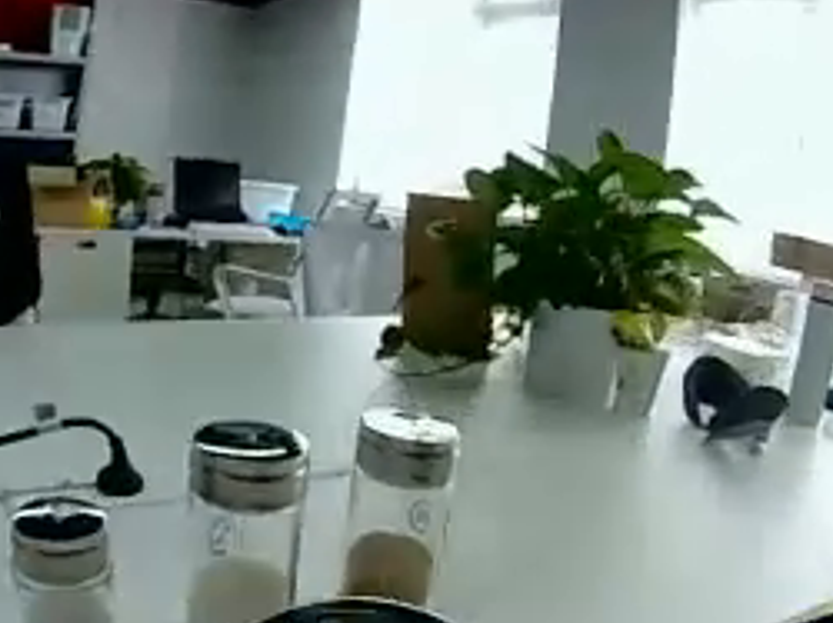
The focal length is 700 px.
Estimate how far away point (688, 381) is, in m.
0.886
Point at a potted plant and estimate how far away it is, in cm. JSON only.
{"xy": [591, 254], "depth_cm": 84.4}
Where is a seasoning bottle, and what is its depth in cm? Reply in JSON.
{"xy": [408, 448], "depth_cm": 34.3}
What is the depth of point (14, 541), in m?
0.267
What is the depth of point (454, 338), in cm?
108.7
